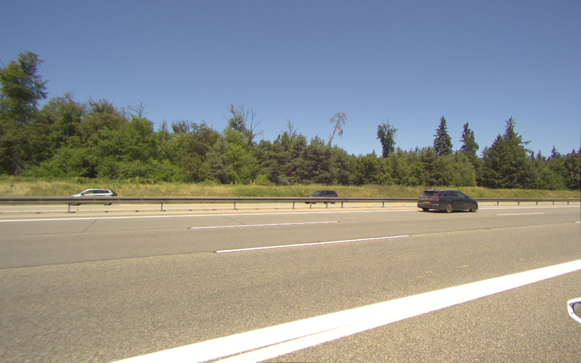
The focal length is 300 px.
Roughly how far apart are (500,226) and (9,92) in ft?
246

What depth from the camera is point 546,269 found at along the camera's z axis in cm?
548

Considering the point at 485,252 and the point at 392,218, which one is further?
the point at 392,218

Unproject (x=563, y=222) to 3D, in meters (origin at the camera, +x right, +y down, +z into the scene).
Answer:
(12.07, 1.66, 13.27)

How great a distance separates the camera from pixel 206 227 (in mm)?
9695

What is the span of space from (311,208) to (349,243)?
1012 centimetres

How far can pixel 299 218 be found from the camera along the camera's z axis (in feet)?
40.7

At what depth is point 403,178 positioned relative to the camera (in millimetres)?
78502

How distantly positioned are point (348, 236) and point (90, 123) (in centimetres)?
6432

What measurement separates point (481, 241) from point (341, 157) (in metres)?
66.3

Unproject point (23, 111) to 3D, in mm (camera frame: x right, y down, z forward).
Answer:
(-55386, -14358, 61274)

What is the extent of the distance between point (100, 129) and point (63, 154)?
283 inches

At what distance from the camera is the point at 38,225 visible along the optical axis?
29.9 ft

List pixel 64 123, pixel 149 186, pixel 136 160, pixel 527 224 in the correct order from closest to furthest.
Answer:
pixel 527 224 < pixel 149 186 < pixel 136 160 < pixel 64 123

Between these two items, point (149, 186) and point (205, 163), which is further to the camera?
point (205, 163)

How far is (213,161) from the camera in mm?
56965

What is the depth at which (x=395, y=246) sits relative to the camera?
7.29m

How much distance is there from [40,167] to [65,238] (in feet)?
163

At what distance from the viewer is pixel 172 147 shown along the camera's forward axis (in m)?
78.4

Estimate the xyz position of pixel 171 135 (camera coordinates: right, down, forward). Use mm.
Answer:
(-32094, -12349, 78663)

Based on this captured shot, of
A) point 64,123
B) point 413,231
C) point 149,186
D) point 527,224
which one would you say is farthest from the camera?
point 64,123

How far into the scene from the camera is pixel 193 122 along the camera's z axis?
7060 centimetres

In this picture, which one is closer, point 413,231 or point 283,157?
point 413,231
